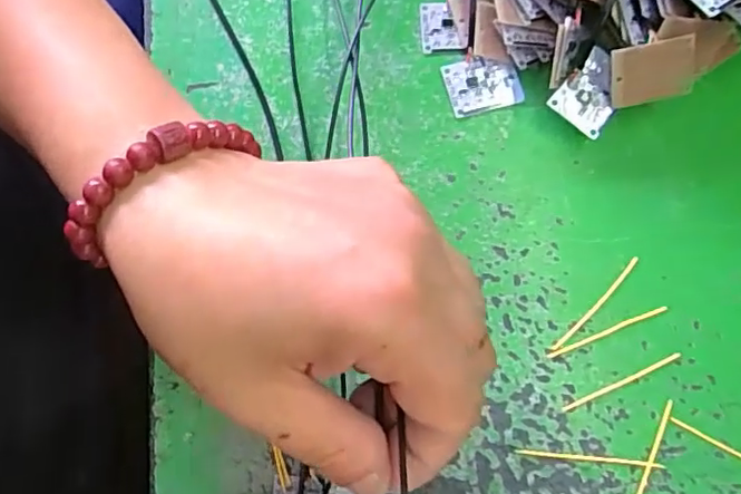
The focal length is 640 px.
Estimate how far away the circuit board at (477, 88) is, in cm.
28.2
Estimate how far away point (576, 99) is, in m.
0.263
